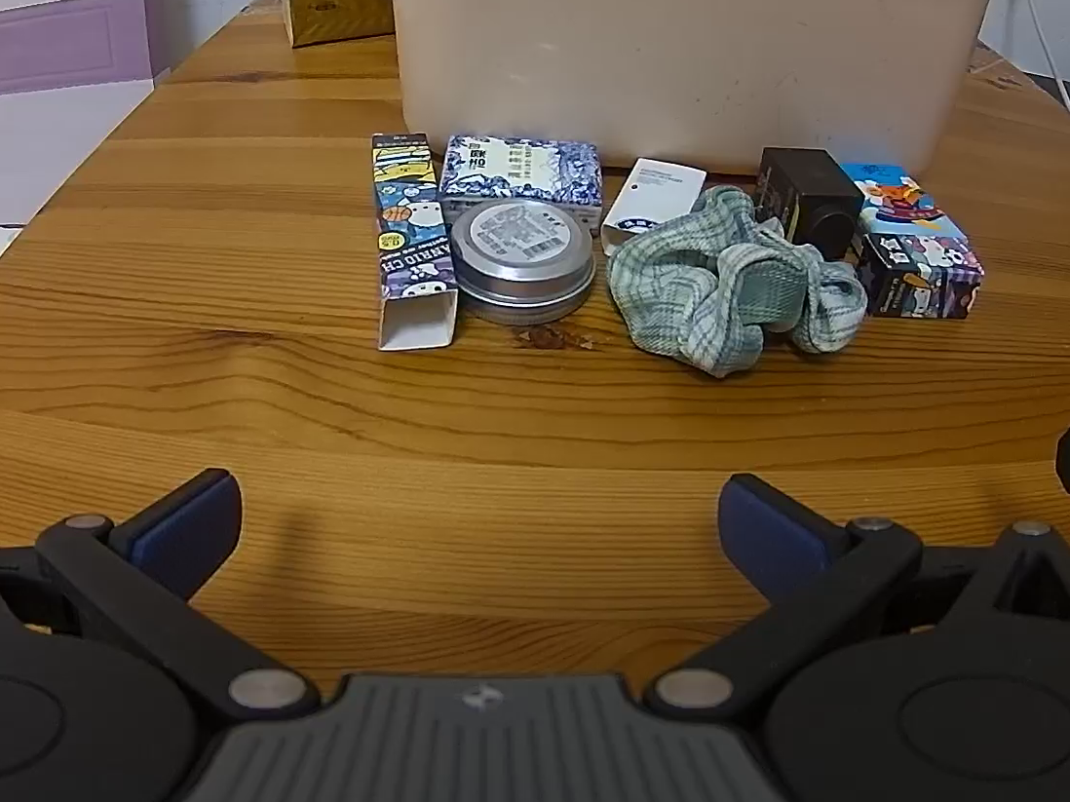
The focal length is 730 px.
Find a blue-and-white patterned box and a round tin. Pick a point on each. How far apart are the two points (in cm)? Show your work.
Blue-and-white patterned box: pixel (483, 167), depth ~ 28.3 cm
Round tin: pixel (521, 259), depth ~ 24.2 cm
Difference in the image plane ~ 4.1 cm
Depth difference = 28.3 - 24.2 = 4.1 cm
Straight-line distance = sqrt(difference in the image plane**2 + depth difference**2) = sqrt(4.1**2 + 4.1**2) = 5.8 cm
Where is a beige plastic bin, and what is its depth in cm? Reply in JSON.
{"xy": [640, 17], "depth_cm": 26.9}
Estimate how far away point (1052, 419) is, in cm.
20.8
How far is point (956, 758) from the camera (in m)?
0.043
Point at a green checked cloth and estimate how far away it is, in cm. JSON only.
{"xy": [701, 286], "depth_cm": 22.3}
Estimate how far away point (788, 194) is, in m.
0.270
